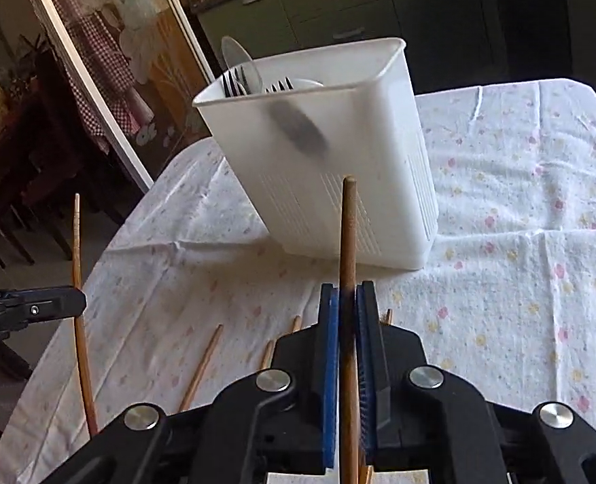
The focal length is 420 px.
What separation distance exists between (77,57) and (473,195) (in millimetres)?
1154

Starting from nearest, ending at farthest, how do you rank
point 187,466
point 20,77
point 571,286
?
point 187,466, point 571,286, point 20,77

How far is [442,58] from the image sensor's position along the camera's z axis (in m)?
1.746

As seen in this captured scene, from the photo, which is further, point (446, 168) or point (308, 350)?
point (446, 168)

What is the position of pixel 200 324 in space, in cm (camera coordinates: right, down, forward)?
(-8.5, 7.2, 35.3)

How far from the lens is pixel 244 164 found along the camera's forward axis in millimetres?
298

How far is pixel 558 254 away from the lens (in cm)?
25.5

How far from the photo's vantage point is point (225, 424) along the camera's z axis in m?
0.072

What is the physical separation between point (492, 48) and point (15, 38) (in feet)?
10.198

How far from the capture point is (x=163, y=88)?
4.805 ft

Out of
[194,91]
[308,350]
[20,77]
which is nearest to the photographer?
[308,350]

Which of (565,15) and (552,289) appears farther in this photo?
(565,15)

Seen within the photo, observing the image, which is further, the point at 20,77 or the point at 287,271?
the point at 20,77

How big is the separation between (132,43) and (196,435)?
5.088ft

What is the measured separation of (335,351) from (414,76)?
1.993 metres

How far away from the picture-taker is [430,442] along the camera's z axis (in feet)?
0.229

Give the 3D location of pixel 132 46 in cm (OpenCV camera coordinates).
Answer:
(-61.4, -68.3, 131.1)

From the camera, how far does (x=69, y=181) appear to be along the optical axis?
1.775 metres

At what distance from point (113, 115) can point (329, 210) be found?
4.022 ft

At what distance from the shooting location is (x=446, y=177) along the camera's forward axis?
364 millimetres

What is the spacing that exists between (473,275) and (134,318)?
310mm

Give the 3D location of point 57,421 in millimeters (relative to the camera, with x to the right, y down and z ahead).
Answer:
(-232, 176, 326)

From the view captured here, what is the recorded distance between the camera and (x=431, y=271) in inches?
11.78
